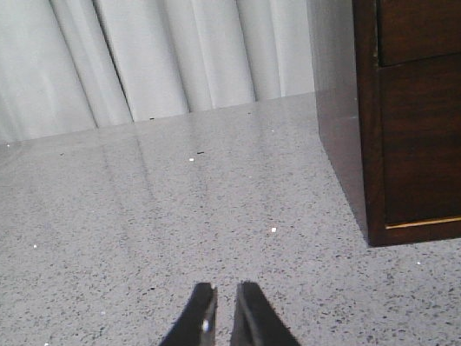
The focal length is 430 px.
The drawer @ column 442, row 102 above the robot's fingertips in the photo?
Yes.

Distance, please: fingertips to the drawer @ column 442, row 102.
19.4 centimeters.

